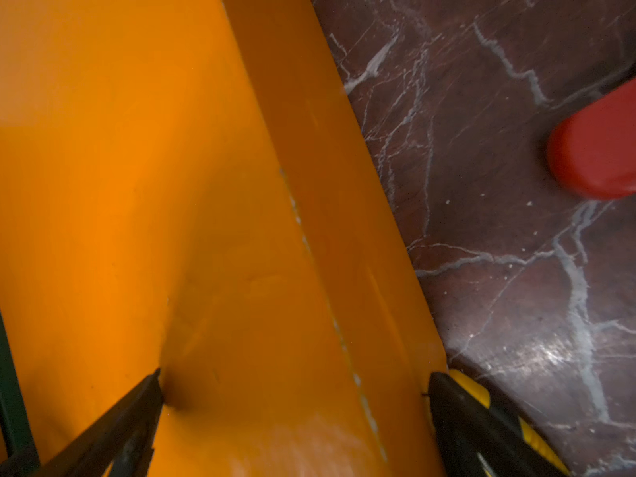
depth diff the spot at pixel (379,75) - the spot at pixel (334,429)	9.1 centimetres
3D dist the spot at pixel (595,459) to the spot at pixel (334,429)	15.6 centimetres
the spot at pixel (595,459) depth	14.3 centimetres
